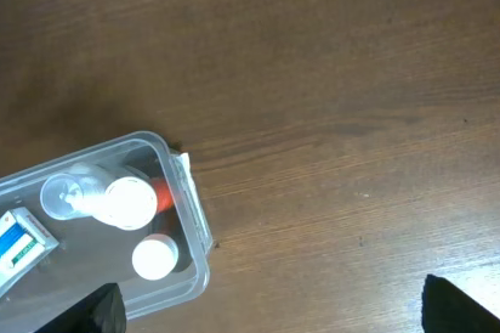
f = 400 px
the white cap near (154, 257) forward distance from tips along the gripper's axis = 154mm.
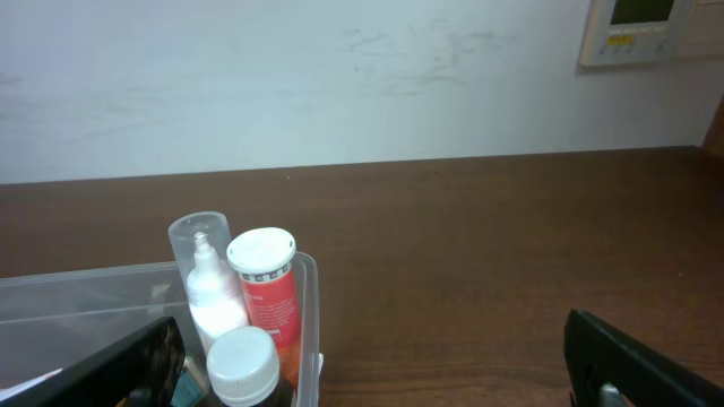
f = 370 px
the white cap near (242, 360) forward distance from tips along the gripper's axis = 43mm.
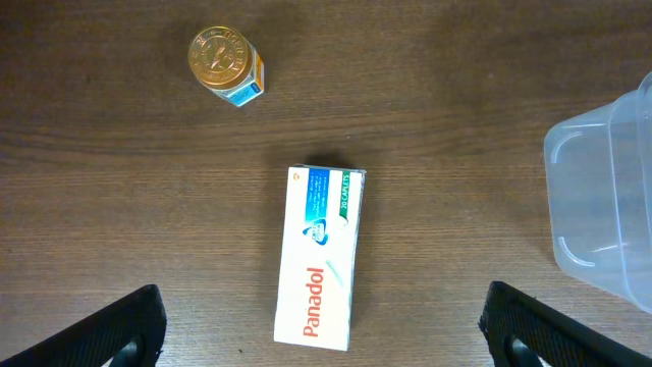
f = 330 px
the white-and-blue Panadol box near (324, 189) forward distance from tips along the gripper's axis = 128mm.
